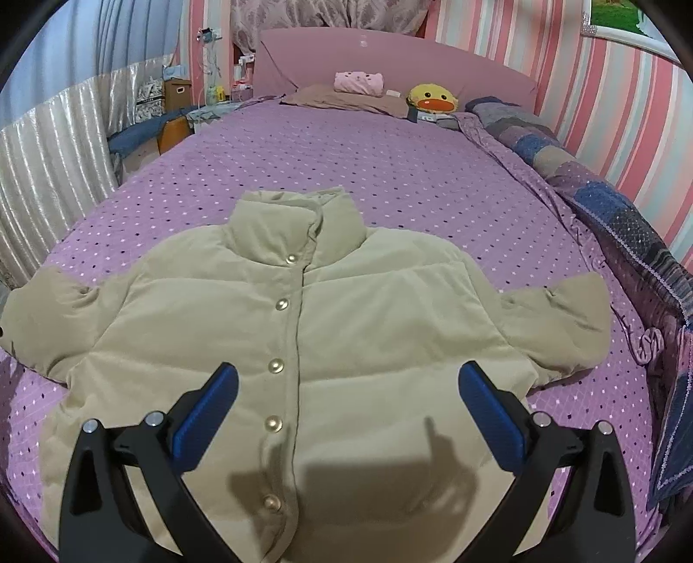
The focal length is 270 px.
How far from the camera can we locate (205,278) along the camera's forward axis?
288 mm

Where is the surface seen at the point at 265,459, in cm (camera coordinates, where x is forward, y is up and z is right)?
(16.6, -13.2, -6.2)

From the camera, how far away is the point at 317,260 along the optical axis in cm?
31.6

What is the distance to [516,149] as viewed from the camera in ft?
2.71

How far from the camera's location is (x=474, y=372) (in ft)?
0.33

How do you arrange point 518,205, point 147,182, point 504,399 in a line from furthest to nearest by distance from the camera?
1. point 518,205
2. point 147,182
3. point 504,399

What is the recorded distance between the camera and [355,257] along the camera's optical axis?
1.039ft

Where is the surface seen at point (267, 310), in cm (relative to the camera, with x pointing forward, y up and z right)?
(26.6, -2.5, -8.1)

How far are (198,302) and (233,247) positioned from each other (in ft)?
0.29

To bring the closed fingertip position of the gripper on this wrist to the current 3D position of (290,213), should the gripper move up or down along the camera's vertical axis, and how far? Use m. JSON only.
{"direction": "up", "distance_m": 0.132}

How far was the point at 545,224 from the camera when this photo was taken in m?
0.55

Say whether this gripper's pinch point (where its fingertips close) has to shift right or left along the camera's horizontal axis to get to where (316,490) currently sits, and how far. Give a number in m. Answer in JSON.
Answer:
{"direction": "left", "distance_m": 0.022}

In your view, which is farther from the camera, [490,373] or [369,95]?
[369,95]

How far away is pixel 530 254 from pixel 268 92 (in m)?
1.73

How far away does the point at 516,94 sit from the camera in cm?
108.9

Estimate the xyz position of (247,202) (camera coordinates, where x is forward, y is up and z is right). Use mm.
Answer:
(358, 121, -144)

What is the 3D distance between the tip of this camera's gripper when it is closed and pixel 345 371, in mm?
103

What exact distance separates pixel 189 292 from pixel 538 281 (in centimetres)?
54.3

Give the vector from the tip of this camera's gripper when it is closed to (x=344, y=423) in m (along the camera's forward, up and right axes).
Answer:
(0.063, -0.072, -0.003)

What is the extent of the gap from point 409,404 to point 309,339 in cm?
10.8

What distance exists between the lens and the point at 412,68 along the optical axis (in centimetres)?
115.2

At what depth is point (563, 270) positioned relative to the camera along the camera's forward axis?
0.43 m

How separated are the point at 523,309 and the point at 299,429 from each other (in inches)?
11.13

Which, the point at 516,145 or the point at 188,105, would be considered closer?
the point at 516,145

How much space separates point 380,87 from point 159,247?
57.08 inches

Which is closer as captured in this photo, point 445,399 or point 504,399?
point 504,399

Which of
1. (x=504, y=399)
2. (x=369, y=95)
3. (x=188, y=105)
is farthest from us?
(x=188, y=105)
